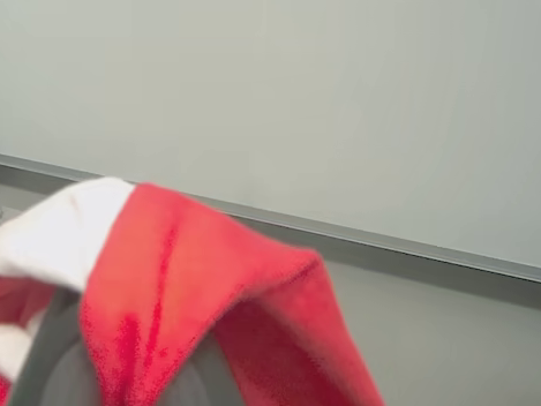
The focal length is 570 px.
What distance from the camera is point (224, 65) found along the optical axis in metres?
0.622

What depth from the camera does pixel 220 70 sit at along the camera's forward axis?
627 millimetres

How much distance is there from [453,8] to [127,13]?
31.5 cm

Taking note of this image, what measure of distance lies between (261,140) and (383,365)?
27.6cm

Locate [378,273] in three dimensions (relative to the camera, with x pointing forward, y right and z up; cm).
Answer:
(78.1, 12.9, -8.9)

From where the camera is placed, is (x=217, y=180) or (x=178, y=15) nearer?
(x=178, y=15)

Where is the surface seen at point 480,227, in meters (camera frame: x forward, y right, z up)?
(0.692, 0.216, -0.026)

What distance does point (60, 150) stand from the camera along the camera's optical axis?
741 millimetres

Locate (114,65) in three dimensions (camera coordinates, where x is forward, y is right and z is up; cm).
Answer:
(64.4, -17.9, 16.3)

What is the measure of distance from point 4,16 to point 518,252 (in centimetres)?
64.1

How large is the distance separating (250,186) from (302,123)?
10.8cm

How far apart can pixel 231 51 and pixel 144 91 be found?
119mm

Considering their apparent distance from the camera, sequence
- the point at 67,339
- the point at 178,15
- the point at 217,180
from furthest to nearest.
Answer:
the point at 217,180 → the point at 178,15 → the point at 67,339

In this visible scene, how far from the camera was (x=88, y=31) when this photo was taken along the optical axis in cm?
62.3

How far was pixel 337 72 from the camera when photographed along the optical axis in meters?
0.608

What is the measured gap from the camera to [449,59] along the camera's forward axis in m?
0.584

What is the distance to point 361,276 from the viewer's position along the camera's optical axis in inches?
30.47

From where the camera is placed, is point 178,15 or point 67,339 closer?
point 67,339

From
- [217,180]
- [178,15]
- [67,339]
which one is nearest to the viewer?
[67,339]

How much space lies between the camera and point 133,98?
668mm

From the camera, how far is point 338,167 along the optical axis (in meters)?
0.679

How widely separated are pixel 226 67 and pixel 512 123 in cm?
27.7
